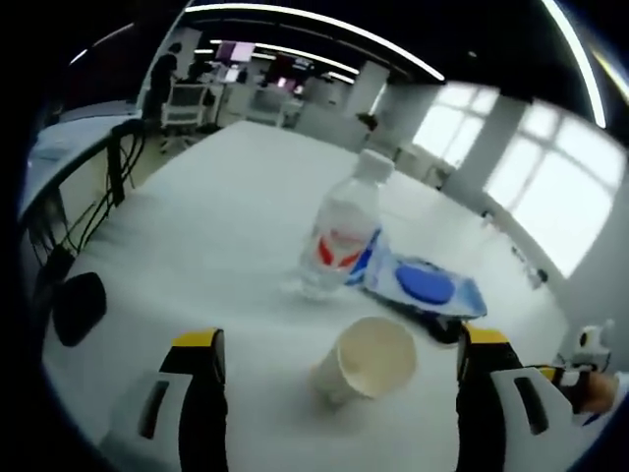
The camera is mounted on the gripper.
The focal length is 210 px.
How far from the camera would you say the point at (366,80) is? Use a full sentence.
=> From the viewpoint of this photo, the point at (366,80) is 422.4 cm away.
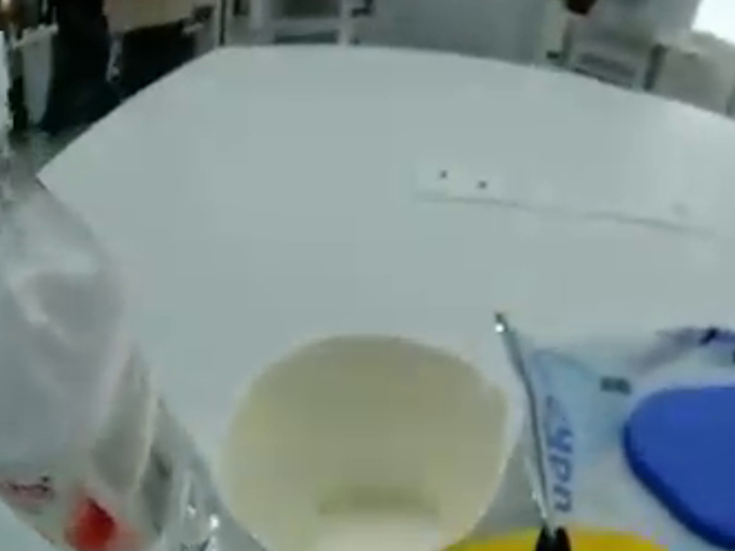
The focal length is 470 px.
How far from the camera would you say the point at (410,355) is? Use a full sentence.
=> From the viewpoint of this photo, the point at (410,355) is 13.0 cm away.
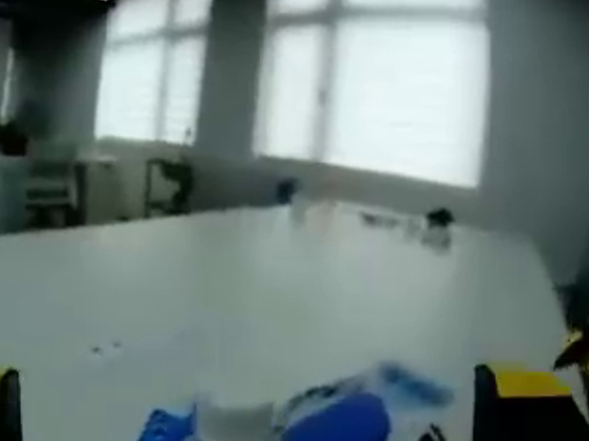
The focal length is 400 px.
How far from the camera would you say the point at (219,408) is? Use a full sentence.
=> From the viewpoint of this photo, the point at (219,408) is 14.0 cm away.
